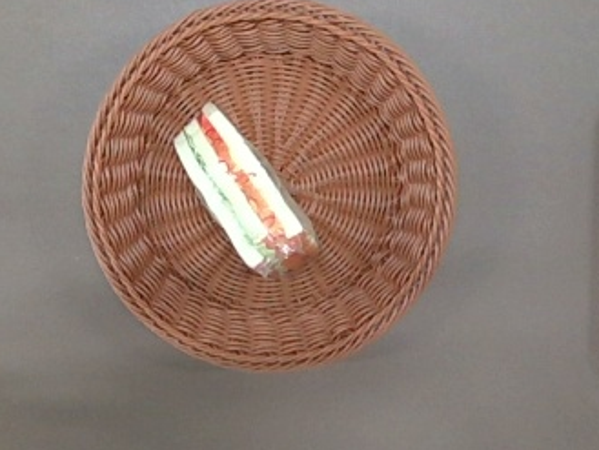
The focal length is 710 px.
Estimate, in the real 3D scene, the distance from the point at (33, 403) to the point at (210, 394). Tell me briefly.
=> Roughly 16.3 cm in a straight line.
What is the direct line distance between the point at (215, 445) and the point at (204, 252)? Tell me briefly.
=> Around 18.5 cm, point to point.
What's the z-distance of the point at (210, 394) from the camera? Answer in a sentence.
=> The point at (210, 394) sits about 63.4 cm away.
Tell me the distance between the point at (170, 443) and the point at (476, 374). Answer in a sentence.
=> That's roughly 28.8 cm.
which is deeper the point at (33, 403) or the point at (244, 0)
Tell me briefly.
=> Looks like the point at (33, 403).
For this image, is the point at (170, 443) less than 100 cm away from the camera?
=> yes
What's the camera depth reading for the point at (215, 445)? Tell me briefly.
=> 64.2 cm or so.
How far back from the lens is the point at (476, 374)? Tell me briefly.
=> Approximately 64.5 cm.
